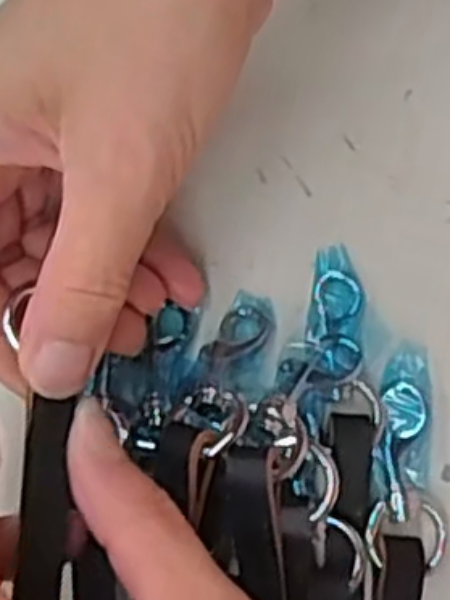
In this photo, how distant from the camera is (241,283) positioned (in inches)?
11.34

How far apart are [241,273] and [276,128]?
0.04 metres

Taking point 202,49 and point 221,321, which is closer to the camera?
point 202,49

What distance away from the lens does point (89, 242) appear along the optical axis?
22.0 centimetres

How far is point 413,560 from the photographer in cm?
27.4

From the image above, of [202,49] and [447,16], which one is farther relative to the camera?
[447,16]

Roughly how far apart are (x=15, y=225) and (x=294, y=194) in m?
0.08

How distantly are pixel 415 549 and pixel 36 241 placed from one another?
0.13 m

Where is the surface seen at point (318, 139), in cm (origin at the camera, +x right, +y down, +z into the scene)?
(2.8, -4.8, 29.4)

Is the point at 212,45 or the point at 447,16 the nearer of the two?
the point at 212,45

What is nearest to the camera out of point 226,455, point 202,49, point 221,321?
point 202,49

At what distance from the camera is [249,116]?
29.3 centimetres

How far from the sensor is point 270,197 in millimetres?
292

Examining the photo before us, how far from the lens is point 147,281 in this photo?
0.873 feet

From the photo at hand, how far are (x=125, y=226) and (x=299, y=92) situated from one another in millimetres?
98

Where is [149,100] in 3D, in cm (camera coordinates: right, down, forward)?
(-1.7, -4.4, 21.3)

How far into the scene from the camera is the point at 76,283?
8.83 inches

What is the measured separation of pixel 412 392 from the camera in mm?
279

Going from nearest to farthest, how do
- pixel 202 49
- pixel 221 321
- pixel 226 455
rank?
1. pixel 202 49
2. pixel 226 455
3. pixel 221 321

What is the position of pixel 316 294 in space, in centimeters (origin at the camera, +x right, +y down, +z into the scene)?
(2.6, -0.2, 28.4)

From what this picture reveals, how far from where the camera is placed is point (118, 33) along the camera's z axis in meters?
0.21

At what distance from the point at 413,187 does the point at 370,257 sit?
25 mm

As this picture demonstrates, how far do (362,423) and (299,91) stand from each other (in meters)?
0.10
